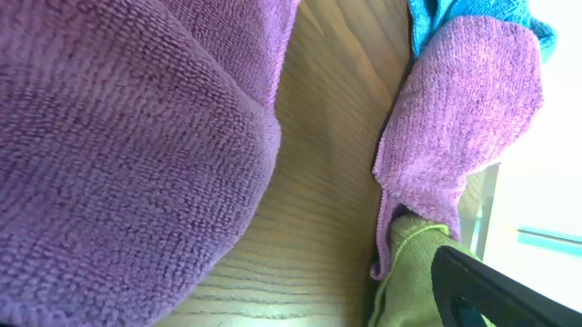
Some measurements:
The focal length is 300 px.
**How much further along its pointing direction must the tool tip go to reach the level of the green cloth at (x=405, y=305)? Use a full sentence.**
In the gripper's forward direction, the gap from the tips to the green cloth measures 2.9 inches.

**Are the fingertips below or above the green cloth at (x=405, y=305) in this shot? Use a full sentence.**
The fingertips appear above the green cloth at (x=405, y=305) in the shot.

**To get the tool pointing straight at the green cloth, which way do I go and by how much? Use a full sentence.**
Relative to where the gripper currently aims, the green cloth lies 3.2 inches right and 4.1 inches down.

